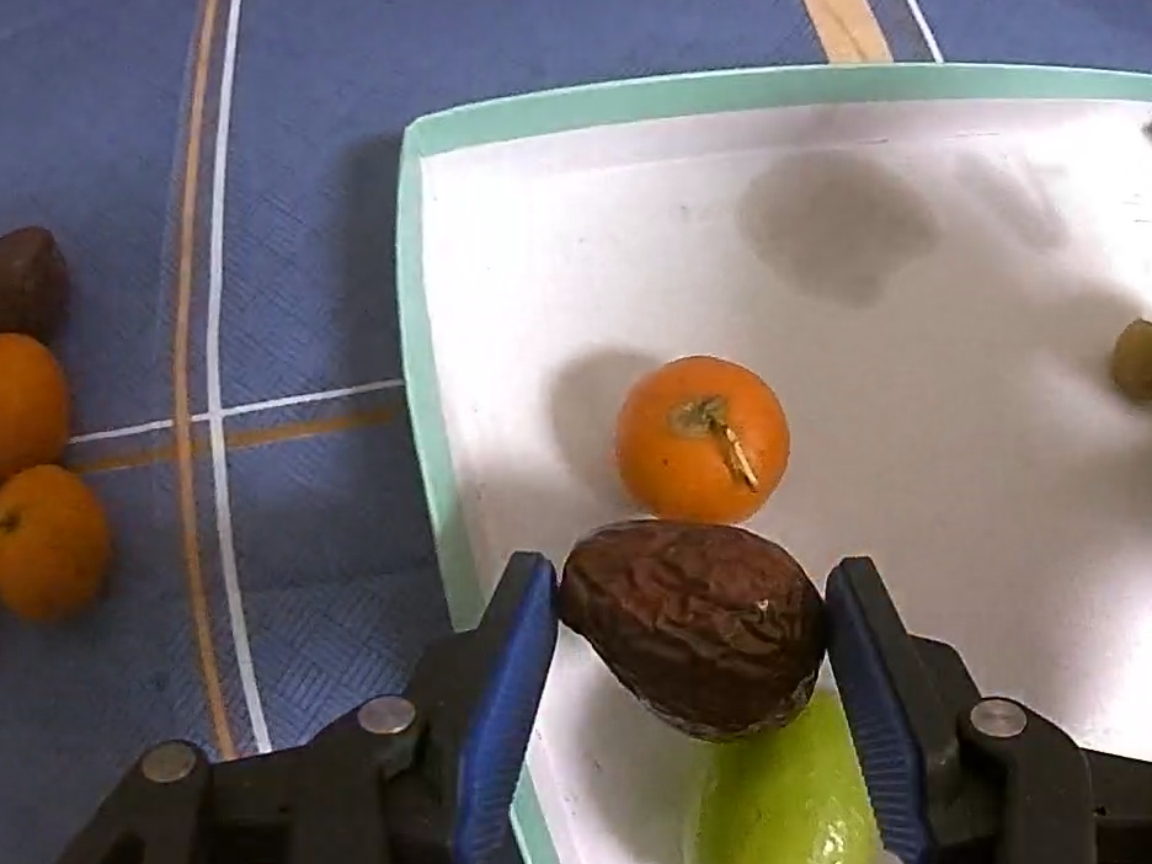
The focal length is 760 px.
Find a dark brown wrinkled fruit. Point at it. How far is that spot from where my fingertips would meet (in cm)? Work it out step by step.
Where the fingertips would meet: pixel (680, 567), depth ≈ 13.1 cm
Dark brown wrinkled fruit: pixel (707, 620), depth ≈ 11.0 cm
Forward = object depth − fingertip depth = 11.0 − 13.1 = -2.1 cm
Right of the fingertips ≈ 0.4 cm
Down from the fingertips ≈ 0.3 cm
Total distance = √(forward² + right² + down²) = √((-2.1)² + 0.4² + 0.3²) = 2.2 cm
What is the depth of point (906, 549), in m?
0.17
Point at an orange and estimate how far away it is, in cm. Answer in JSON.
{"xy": [43, 542], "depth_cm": 11.8}
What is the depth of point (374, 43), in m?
0.21
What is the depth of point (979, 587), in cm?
17.4
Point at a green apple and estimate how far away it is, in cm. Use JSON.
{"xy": [782, 842], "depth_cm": 11.3}
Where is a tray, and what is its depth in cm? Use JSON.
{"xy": [932, 254], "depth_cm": 21.1}
